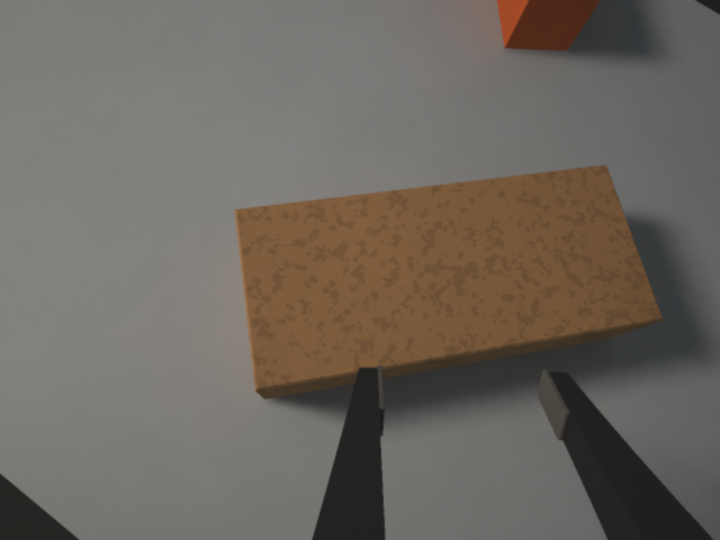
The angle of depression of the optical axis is 71 degrees.
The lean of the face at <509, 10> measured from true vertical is 0 degrees.
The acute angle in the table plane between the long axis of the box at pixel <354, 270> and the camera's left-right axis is 10 degrees.
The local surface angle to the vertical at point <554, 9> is 0 degrees.
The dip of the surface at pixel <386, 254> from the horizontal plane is 0 degrees.
